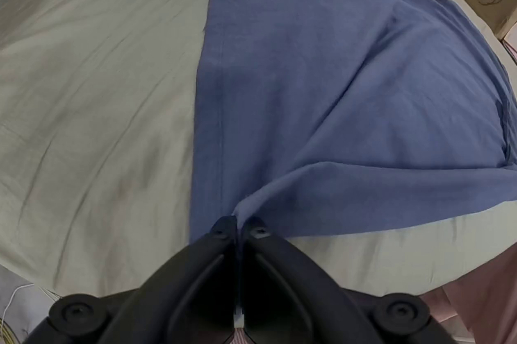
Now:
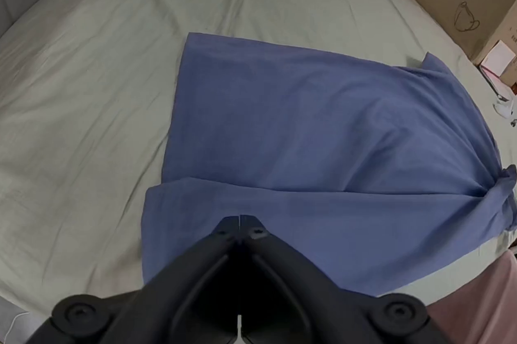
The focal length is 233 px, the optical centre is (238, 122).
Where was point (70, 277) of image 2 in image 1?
[52, 214]
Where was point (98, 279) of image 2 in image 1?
[87, 213]
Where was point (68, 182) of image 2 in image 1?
[66, 97]
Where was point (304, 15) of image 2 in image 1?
out of view
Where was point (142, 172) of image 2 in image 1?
[159, 80]
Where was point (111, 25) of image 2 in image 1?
out of view
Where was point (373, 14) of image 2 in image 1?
out of view
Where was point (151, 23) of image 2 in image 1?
out of view
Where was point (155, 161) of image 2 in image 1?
[175, 69]
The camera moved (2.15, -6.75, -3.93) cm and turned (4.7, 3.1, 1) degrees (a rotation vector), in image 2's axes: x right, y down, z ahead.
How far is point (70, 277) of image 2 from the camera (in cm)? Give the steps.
In image 1: (52, 214)
Lens distortion: too large to triangulate
Estimated depth: about 14.3 cm
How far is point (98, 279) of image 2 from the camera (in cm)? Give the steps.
In image 1: (87, 213)
Lens distortion: too large to triangulate
Estimated depth: about 14.8 cm
